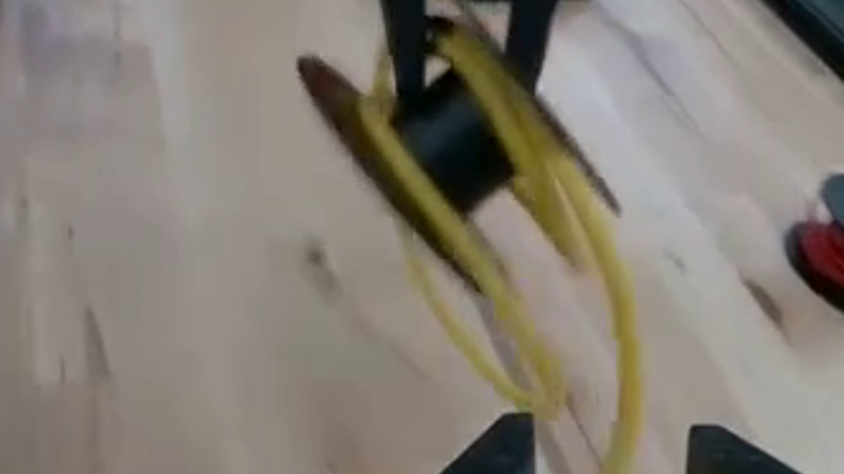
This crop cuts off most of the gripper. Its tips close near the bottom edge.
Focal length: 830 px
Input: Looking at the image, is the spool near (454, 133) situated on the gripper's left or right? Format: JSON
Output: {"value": "left"}
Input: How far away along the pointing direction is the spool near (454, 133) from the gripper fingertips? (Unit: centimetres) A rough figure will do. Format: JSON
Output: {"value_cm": 7}
